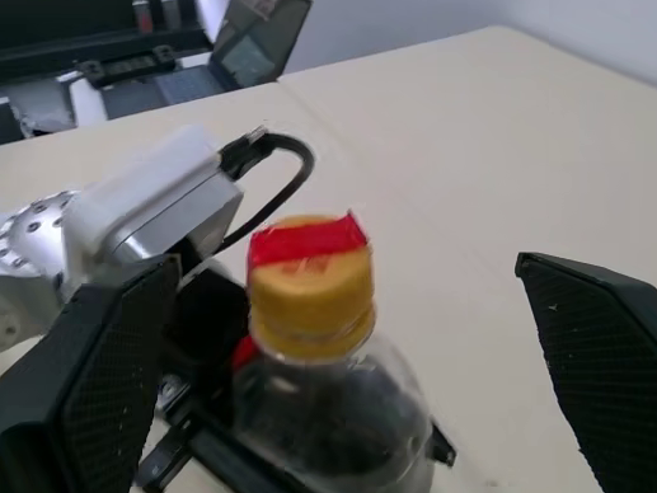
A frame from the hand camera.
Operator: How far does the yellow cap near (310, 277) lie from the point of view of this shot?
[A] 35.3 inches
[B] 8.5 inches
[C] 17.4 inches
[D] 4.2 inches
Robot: [D] 4.2 inches
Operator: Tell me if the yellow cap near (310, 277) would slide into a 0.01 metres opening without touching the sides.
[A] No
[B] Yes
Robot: [A] No
